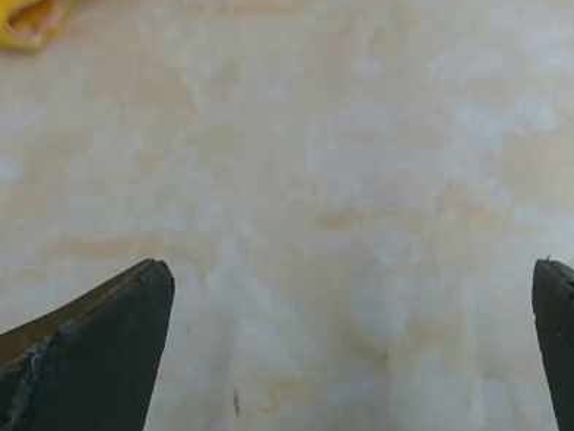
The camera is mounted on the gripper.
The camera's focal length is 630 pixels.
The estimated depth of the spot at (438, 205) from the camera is 25.0 cm.
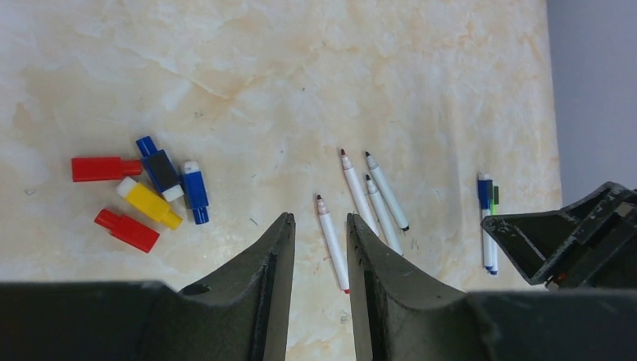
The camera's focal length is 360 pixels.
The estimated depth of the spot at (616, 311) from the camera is 3.2 cm.
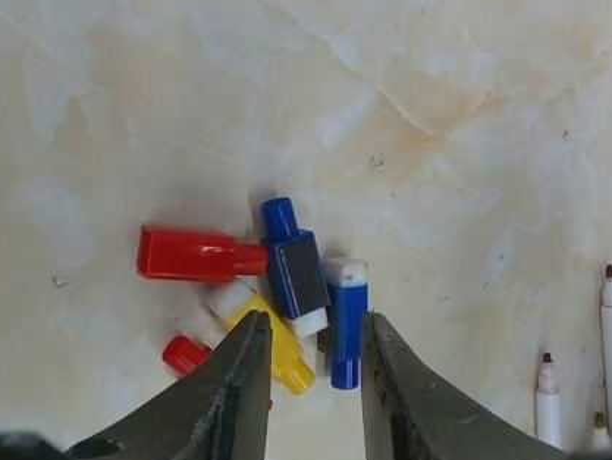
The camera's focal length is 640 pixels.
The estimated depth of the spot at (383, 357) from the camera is 11.0 cm.
